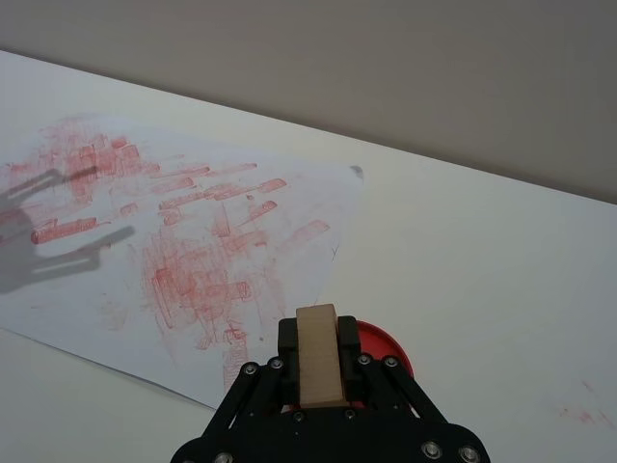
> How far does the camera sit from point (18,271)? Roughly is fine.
0.25 m
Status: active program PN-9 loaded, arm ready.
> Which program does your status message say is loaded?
The loaded program is PN-9.
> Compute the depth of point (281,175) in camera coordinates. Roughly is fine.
0.30 m
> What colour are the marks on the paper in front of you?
Red
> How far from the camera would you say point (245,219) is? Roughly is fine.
0.27 m
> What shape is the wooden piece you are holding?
It is a rectangular block.
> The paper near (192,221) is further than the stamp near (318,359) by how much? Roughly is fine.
0.12 m
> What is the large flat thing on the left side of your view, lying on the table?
A sheet of paper
